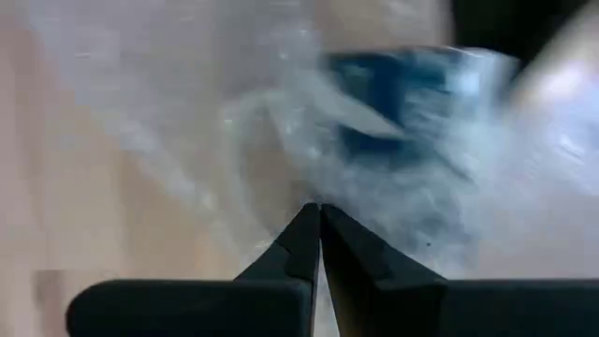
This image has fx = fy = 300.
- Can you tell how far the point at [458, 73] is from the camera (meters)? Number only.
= 0.105
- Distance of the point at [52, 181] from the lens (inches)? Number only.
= 5.2
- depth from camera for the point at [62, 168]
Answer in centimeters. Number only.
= 13.2
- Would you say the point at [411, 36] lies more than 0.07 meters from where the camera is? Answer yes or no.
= yes
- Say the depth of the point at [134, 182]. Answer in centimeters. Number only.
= 13.5
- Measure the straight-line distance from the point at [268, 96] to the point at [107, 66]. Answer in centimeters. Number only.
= 6.9
